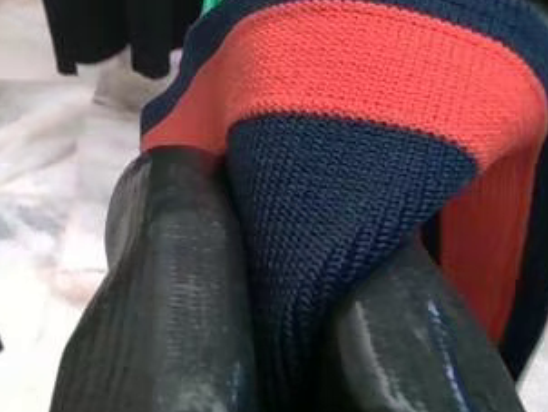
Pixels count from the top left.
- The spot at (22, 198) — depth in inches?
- 46.9 inches
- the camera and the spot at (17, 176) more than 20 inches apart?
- Yes
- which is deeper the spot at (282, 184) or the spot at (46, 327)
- The spot at (46, 327)
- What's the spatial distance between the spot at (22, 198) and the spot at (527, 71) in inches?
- 47.3 inches
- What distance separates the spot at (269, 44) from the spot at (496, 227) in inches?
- 1.4 inches
